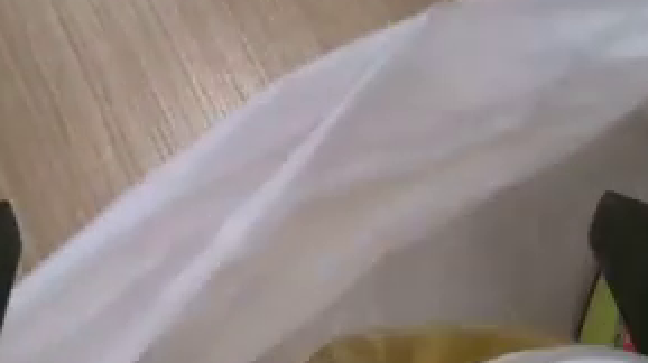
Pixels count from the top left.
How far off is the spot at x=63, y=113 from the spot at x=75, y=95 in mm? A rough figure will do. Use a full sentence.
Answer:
In the real scene, the spot at x=75, y=95 and the spot at x=63, y=113 are separated by 6 millimetres, point to point.
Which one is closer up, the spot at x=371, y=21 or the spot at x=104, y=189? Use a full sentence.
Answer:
Out of the spot at x=371, y=21 and the spot at x=104, y=189, closest to the camera is the spot at x=104, y=189.
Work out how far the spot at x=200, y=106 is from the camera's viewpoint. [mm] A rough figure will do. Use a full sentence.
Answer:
Seen from the camera, the spot at x=200, y=106 lies at a depth of 213 millimetres.
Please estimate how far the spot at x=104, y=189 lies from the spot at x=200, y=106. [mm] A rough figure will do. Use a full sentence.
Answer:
As the crow flies, the spot at x=104, y=189 to the spot at x=200, y=106 is 38 millimetres.
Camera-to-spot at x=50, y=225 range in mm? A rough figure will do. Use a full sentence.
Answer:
From the lens, the spot at x=50, y=225 is about 193 millimetres away.
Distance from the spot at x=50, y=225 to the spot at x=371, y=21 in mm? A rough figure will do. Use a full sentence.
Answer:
The distance separating the spot at x=371, y=21 and the spot at x=50, y=225 is roughly 112 millimetres.
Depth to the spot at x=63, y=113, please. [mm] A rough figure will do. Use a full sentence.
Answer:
The distance from the camera to the spot at x=63, y=113 is 204 millimetres.
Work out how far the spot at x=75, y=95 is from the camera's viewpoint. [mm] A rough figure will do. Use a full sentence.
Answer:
From the viewpoint of this photo, the spot at x=75, y=95 is 207 millimetres away.
